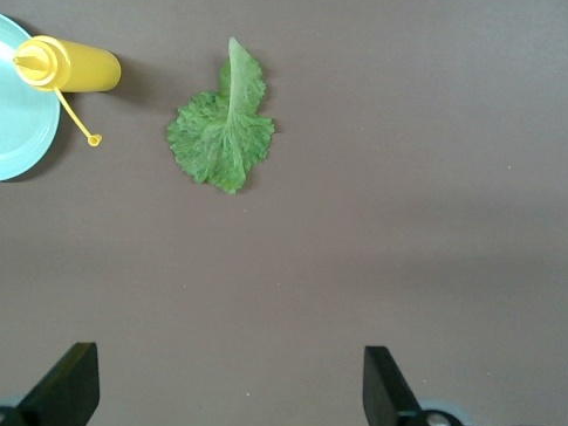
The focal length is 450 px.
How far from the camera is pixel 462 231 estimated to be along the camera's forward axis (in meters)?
0.571

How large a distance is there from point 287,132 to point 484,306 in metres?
0.339

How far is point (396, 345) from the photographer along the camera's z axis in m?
0.615

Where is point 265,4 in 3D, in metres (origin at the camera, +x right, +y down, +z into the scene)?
(-0.021, -0.234, 0.496)

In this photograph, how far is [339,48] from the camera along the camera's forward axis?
0.510 m

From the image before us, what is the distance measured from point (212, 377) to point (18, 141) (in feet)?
1.297

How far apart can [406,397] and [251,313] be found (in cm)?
49.3

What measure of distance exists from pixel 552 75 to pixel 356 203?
0.266 m

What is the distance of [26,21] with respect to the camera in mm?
496

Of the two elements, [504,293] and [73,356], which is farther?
[504,293]

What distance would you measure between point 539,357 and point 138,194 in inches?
22.27

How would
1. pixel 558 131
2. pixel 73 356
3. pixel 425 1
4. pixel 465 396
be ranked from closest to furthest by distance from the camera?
pixel 73 356 → pixel 425 1 → pixel 558 131 → pixel 465 396

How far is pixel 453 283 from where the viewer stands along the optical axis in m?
0.591

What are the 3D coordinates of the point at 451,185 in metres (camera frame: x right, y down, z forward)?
(0.202, -0.034, 0.555)

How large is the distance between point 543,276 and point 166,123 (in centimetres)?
50.9

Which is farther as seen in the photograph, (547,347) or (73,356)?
(547,347)

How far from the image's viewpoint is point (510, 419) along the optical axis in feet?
2.126

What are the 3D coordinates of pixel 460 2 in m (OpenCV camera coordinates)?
(0.196, -0.234, 0.498)

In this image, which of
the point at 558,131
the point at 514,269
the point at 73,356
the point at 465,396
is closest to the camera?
the point at 73,356

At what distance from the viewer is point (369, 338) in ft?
2.007

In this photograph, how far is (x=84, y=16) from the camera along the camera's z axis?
49.6 cm

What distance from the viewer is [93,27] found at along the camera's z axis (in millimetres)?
499

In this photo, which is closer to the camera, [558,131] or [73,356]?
[73,356]
